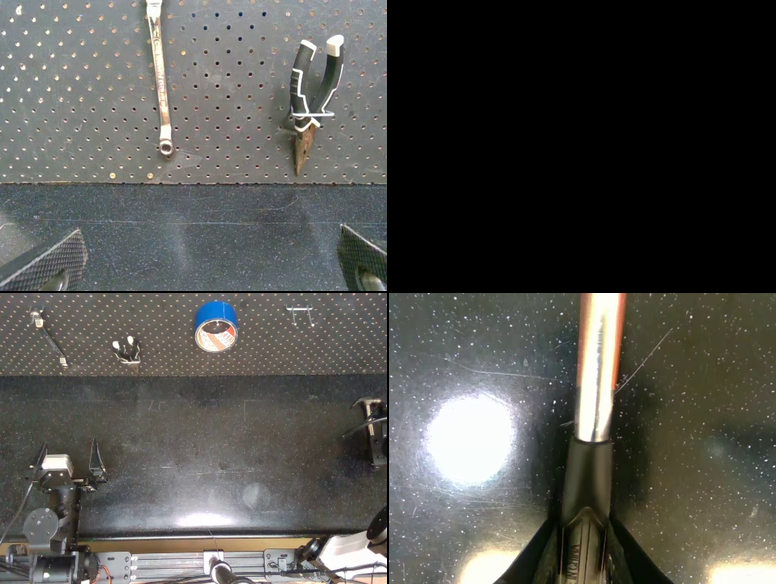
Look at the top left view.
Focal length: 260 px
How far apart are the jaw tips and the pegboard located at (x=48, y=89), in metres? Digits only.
0.32
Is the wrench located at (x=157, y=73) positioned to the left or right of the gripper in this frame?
left
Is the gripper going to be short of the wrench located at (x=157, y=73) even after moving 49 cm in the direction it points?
No.
